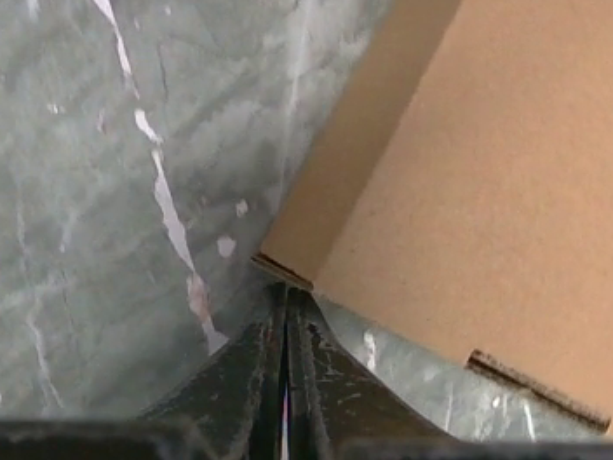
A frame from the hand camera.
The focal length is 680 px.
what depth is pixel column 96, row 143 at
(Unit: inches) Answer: 5.1 inches, roughly.
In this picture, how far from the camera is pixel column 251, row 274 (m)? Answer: It's roughly 0.149 metres from the lens.
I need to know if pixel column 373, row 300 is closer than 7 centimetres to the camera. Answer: No.
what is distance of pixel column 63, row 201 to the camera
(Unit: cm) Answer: Roughly 12.9 centimetres.
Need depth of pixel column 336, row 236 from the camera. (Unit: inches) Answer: 5.3 inches, roughly.
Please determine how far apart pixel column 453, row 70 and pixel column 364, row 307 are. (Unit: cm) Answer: Somewhere around 5.0 centimetres.
